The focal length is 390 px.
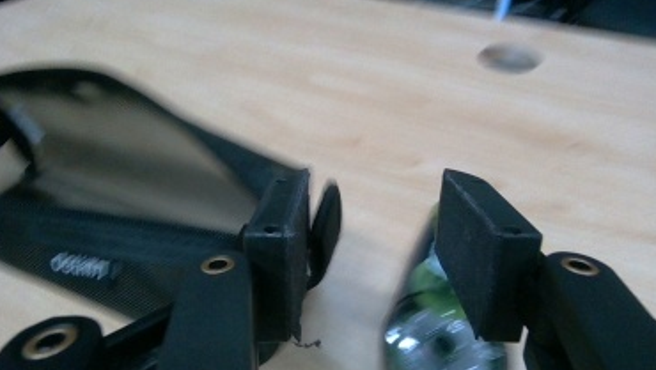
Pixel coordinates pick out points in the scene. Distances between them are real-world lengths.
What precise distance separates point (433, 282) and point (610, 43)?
335mm

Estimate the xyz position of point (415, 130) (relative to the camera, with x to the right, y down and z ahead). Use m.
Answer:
(0.061, -0.038, 0.265)

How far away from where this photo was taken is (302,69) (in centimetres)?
33.0

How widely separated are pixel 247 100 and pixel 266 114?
27 mm

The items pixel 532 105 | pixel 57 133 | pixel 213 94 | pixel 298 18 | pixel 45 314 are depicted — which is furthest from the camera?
pixel 298 18

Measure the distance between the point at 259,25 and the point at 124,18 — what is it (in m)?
0.155

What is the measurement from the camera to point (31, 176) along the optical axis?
232 millimetres

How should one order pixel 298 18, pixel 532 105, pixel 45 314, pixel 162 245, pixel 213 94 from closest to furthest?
1. pixel 162 245
2. pixel 45 314
3. pixel 532 105
4. pixel 213 94
5. pixel 298 18

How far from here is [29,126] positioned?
0.211m

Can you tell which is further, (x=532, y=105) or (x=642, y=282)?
(x=532, y=105)

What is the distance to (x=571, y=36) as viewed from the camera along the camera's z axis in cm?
36.2

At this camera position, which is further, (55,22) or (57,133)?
(55,22)

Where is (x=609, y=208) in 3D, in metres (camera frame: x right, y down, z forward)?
(0.156, 0.013, 0.210)

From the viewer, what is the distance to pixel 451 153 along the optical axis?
0.808 ft

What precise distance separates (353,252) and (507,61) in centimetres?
24.4

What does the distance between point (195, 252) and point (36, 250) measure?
1.56 inches

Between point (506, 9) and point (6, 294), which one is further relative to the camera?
point (506, 9)

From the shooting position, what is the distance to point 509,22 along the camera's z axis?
0.391 metres

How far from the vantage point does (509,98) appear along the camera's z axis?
0.948ft

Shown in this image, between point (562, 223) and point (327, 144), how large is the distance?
0.478ft

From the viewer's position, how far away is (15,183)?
0.228m

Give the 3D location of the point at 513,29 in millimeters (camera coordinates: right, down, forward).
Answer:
(184, -155, 377)

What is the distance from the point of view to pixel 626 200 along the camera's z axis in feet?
0.697
